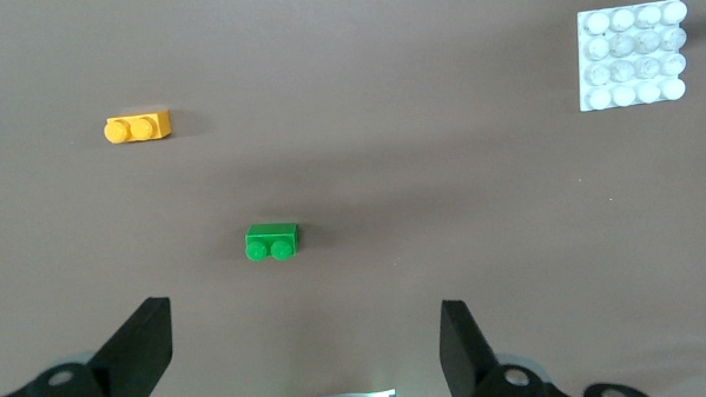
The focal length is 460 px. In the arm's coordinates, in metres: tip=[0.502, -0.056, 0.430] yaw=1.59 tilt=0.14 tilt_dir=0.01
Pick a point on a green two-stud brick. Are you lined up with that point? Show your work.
Green two-stud brick: pixel (266, 240)
Spot straight below the gripper: (329, 108)
Gap right in the picture: about -0.082 m
Gap up in the picture: about -0.159 m
Picture right, in the arm's axes = (cos(yaw), sin(yaw)) = (cos(1.59), sin(1.59)) = (-0.019, 1.000)
Picture up, in the arm's axes = (-sin(yaw), cos(yaw)) = (-1.000, -0.019)
Move = gap right * picture right + gap up * picture up = -0.082 * (-0.019, 1.000) + (-0.159) * (-1.000, -0.019) = (0.161, -0.079) m
Target = tip + move = (0.502, -0.056) + (0.161, -0.079) = (0.663, -0.135) m
Distance to move = sqrt(0.161^2 + (-0.079)^2) = 0.179 m
Lined up (within 0.02 m)? 0.179 >= 0.02, so no
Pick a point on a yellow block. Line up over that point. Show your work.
Yellow block: pixel (138, 126)
Spot straight below the gripper: (329, 108)
Gap right in the picture: about -0.224 m
Gap up in the picture: about -0.008 m
Picture right, in the arm's axes = (cos(yaw), sin(yaw)) = (cos(1.59), sin(1.59)) = (-0.019, 1.000)
Picture up, in the arm's axes = (-sin(yaw), cos(yaw)) = (-1.000, -0.019)
Move = gap right * picture right + gap up * picture up = -0.224 * (-0.019, 1.000) + (-0.008) * (-1.000, -0.019) = (0.012, -0.224) m
Target = tip + move = (0.502, -0.056) + (0.012, -0.224) = (0.514, -0.280) m
Distance to move = sqrt(0.012^2 + (-0.224)^2) = 0.224 m
Lined up before moving (within 0.02 m)? 0.224 >= 0.02, so no
